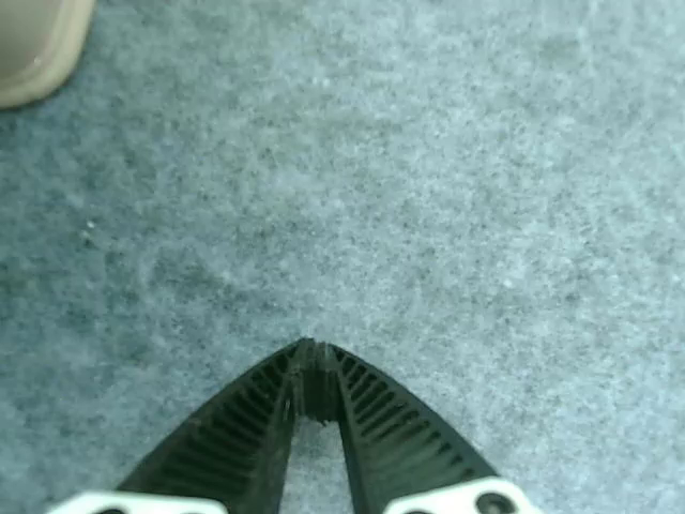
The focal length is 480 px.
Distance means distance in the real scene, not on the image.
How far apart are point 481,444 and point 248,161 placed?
0.322 feet

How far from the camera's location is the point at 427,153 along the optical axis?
133mm

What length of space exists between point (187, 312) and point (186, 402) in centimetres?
2.3

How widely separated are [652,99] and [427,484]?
0.129 meters

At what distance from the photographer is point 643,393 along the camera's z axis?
0.137m

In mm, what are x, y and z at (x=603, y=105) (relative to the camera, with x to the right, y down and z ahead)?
(72, -44, 140)

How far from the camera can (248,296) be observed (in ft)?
0.410

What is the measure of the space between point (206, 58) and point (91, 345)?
0.078 meters

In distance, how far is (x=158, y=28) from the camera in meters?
0.125

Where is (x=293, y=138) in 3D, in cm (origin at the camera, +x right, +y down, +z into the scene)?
(-1.6, -3.2, 12.8)

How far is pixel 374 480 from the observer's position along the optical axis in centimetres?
7.9

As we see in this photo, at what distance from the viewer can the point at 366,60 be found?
13.1cm

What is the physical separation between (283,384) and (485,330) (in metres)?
0.060

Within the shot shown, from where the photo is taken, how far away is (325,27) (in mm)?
130

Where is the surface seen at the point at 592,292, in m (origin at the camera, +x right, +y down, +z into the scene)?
(0.068, 0.010, 0.137)

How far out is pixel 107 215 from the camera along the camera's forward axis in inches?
4.78

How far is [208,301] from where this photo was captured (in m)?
0.123

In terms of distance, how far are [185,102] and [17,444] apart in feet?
0.307
